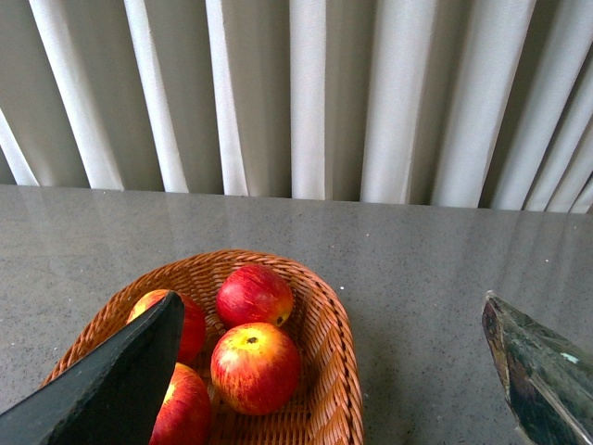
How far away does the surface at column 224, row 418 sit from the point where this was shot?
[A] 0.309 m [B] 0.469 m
A
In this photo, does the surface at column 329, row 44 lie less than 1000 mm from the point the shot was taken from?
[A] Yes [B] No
A
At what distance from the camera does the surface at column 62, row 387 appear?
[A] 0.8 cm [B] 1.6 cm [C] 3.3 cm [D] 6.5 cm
D
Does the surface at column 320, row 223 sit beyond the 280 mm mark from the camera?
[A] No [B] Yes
B
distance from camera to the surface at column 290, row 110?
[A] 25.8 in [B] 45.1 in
A
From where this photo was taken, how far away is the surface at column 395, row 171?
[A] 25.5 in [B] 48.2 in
A
